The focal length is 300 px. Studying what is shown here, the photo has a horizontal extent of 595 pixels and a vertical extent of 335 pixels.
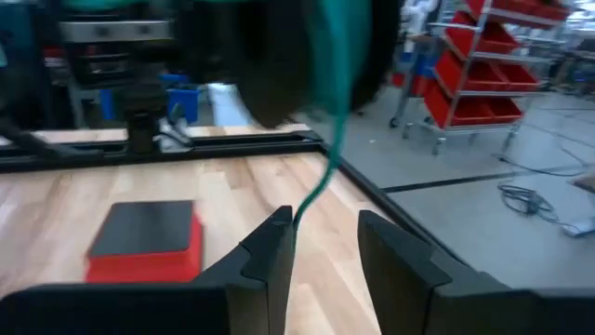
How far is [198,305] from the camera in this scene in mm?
35

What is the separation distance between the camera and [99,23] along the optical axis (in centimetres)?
15.2

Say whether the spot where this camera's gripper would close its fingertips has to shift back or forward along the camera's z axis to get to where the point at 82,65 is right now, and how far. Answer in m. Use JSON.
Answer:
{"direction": "forward", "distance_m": 0.047}

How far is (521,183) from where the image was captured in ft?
8.23

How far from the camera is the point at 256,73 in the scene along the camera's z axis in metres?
0.09

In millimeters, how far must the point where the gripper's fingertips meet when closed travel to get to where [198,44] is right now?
125

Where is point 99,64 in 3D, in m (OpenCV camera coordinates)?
(-0.109, -0.057, 0.162)

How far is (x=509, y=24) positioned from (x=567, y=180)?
4.867 feet

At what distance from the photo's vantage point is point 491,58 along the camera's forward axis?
2.66 m

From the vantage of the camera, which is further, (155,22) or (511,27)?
(511,27)

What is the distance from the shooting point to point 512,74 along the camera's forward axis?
9.854ft

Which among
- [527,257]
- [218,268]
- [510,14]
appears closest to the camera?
[218,268]

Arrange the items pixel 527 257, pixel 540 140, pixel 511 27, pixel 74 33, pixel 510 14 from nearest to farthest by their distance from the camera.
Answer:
pixel 74 33 < pixel 527 257 < pixel 510 14 < pixel 511 27 < pixel 540 140

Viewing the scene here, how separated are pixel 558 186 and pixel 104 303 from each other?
334.0 cm

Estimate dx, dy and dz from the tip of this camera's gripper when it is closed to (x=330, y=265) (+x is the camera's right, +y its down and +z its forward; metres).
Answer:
(0.029, 0.103, 0.270)

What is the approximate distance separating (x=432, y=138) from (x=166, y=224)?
3392 mm

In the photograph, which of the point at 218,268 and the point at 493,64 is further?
the point at 493,64

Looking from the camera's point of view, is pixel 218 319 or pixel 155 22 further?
pixel 155 22

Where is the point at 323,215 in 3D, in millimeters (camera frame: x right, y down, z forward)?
(39, 73, 474)

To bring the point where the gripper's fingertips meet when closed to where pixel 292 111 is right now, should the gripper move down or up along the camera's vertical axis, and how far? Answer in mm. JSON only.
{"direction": "up", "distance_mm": 36}

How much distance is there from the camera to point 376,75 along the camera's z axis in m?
0.09

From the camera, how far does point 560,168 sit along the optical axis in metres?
2.87

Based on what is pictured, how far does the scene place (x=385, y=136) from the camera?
3.20 meters

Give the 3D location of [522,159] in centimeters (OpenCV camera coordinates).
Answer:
(223.8, -9.6, 299.2)

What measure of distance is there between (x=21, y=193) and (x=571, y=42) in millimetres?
6076

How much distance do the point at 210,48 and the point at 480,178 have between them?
2835mm

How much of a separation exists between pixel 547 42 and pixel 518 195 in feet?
5.89
